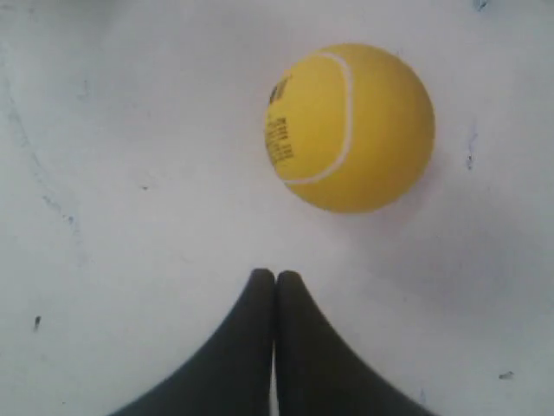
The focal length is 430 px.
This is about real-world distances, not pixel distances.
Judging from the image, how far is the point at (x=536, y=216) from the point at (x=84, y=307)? 0.204 m.
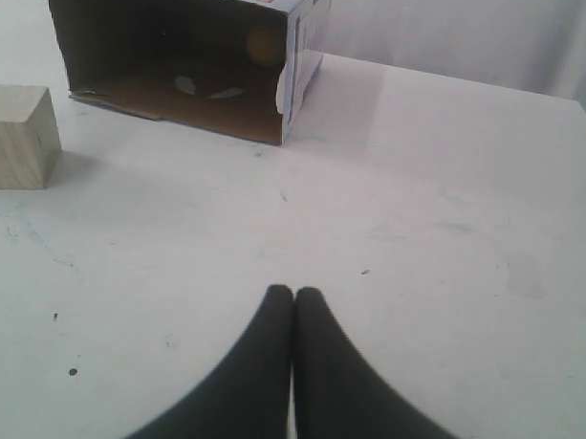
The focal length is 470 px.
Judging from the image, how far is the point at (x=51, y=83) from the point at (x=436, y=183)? 0.433 m.
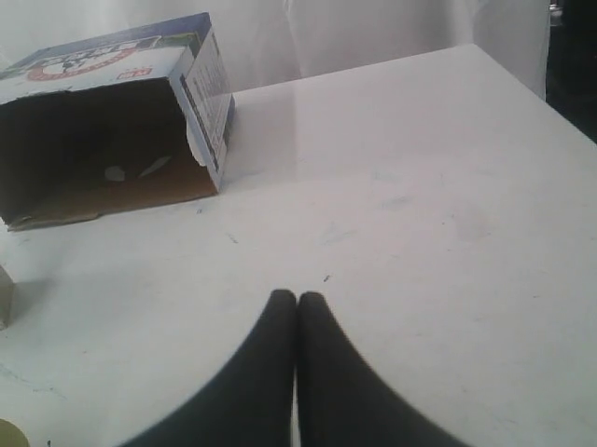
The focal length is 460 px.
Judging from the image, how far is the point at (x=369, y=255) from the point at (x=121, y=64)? 0.308 m.
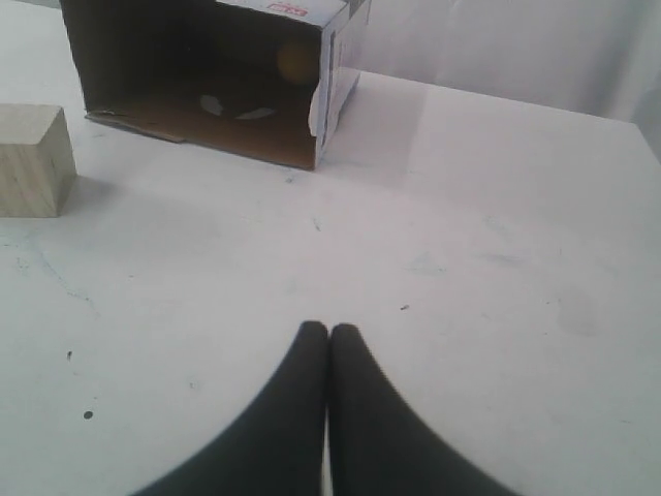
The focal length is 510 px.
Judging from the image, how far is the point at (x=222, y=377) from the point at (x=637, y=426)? 0.243 m.
